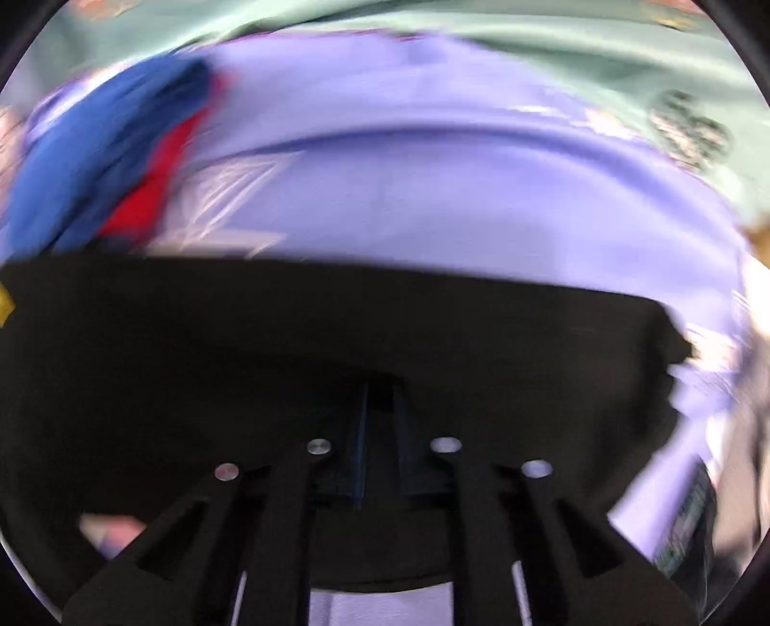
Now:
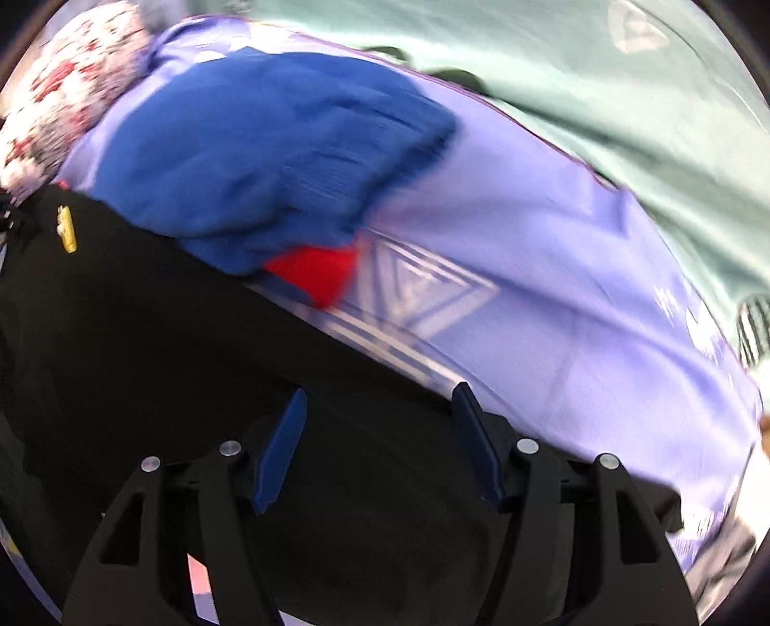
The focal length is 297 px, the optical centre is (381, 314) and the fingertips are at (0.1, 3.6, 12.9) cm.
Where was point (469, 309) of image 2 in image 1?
[270, 179]
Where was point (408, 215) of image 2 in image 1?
[215, 141]
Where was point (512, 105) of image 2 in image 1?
[303, 23]
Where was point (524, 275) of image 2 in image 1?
[322, 127]
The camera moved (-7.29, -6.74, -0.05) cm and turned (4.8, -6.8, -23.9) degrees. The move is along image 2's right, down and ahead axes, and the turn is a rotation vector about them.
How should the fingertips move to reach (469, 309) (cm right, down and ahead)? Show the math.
Match in image 1: (270, 179)
Lens distortion: too large to triangulate
Depth ≈ 15.3 cm
Right of the camera ≈ 4.7 cm
Down from the camera ≈ -0.3 cm
From the fingertips = (right, down, depth) - fingertips = (4.7, -0.3, 15.3) - (0.1, 3.6, 12.9) = (4.6, -3.9, 2.4) cm
If I closed now, would that point be between the fingertips? no
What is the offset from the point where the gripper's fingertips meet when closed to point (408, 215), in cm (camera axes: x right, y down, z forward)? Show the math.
Match in image 1: (215, 141)
Lens distortion: too large to triangulate
Depth ≈ 16.1 cm
Right of the camera ≈ 1.6 cm
Down from the camera ≈ -5.6 cm
From the fingertips = (right, down, depth) - fingertips = (1.6, -5.6, 16.1) - (0.1, 3.6, 12.9) = (1.5, -9.2, 3.2) cm
If I closed now, would that point be between the fingertips? no
